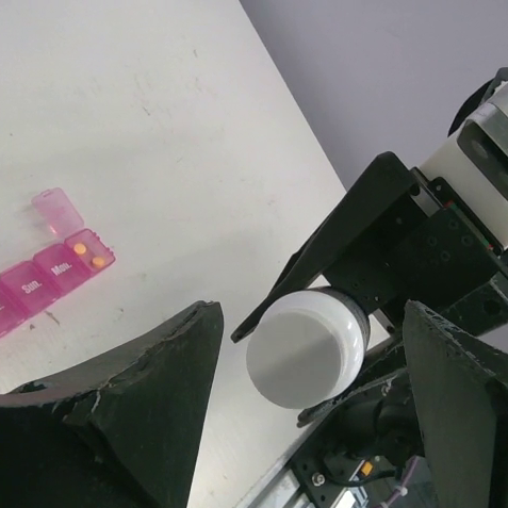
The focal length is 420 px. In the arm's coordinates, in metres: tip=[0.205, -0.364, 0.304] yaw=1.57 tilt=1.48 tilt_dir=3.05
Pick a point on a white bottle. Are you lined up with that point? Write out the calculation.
White bottle: at (308, 343)
Where the gripper would land if lowered vertically: (68, 421)
Offset right in the image ≈ 0.013 m
Offset up in the image ≈ -0.005 m (as if seen from straight overhead; perspective puts the point's pixel above the landing spot)
Image right, in the arm's axes = (cos(yaw), sin(yaw)) = (cos(1.57), sin(1.57)) = (0.001, 1.000)
Image up, in the arm's axes = (-sin(yaw), cos(yaw)) = (-1.000, 0.001)
Move = offset right × image right + offset up × image up = 0.013 × (0.001, 1.000) + (-0.005) × (-1.000, 0.001) = (0.005, 0.013) m
Goal = tip + move = (0.205, -0.364) + (0.005, 0.013) = (0.210, -0.351) m
Length of the move = √(0.005² + 0.013²) = 0.014 m
Lined up (within 0.02 m)? 0.014 < 0.02, so yes
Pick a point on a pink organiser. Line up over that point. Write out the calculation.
Pink organiser: at (3, 302)
Where the gripper would land if lowered vertically: (68, 421)
Offset right in the image ≈ -0.073 m
Offset up in the image ≈ 0.071 m
Image right, in the arm's axes = (cos(yaw), sin(yaw)) = (cos(1.57), sin(1.57)) = (0.001, 1.000)
Image up, in the arm's axes = (-sin(yaw), cos(yaw)) = (-1.000, 0.001)
Move = offset right × image right + offset up × image up = -0.073 × (0.001, 1.000) + 0.071 × (-1.000, 0.001) = (-0.071, -0.073) m
Goal = tip + move = (0.205, -0.364) + (-0.071, -0.073) = (0.134, -0.437) m
Length of the move = √((-0.071)² + (-0.073)²) = 0.102 m
Lined up to begin with (within 0.02 m)? 0.102 ≥ 0.02, so no
